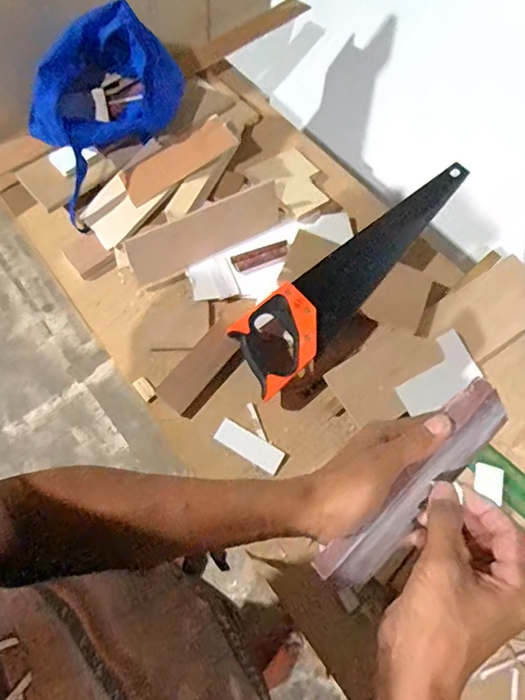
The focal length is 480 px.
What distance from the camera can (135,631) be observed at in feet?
1.059

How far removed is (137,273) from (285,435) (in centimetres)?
31.9

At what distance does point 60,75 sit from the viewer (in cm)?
62.0

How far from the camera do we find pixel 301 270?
0.709 m

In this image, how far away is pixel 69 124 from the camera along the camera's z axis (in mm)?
704

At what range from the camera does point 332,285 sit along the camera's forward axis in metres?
0.717

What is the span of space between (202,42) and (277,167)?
11.87 inches

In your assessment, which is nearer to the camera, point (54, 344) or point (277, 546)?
point (277, 546)

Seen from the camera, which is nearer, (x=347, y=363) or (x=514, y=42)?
(x=347, y=363)

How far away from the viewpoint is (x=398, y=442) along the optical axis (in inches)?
14.44

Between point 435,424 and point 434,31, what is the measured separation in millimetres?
960

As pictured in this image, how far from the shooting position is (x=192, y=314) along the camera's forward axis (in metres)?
0.714

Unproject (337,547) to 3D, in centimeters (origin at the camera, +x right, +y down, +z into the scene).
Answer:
(5.3, 14.0, 37.1)

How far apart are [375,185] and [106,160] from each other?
696 millimetres

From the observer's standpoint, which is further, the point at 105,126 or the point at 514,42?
the point at 514,42

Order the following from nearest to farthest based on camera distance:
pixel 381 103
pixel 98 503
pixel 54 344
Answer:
pixel 98 503 < pixel 381 103 < pixel 54 344

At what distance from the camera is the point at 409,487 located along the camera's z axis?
1.227 ft

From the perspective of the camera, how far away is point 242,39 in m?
0.869

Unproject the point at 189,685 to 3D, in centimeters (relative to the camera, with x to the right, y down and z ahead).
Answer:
(-4.9, 21.6, 33.7)

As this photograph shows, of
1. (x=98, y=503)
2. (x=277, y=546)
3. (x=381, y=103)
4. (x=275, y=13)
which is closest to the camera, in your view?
(x=98, y=503)

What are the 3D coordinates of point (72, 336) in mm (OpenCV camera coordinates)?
(-599, -47, 1474)

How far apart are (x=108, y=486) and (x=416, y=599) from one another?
223mm

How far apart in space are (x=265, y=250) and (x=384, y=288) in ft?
0.613
